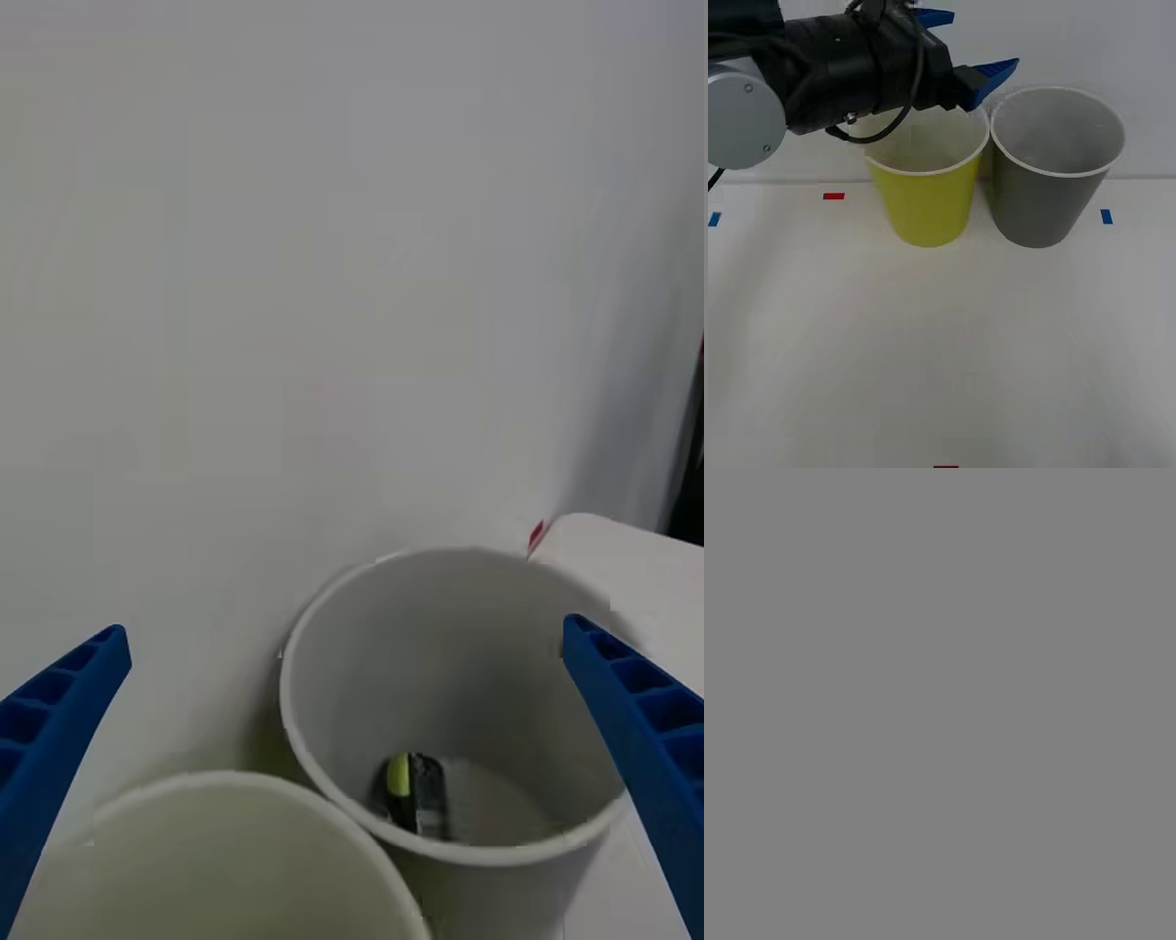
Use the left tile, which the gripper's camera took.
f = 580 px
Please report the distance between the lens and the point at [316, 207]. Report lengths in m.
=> 0.288m
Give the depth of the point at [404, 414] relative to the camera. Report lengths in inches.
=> 15.9in
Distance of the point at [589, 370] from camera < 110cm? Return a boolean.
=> true
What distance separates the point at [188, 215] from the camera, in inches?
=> 9.2in
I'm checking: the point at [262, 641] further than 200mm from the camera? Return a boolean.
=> true
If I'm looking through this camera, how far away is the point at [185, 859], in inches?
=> 11.3in
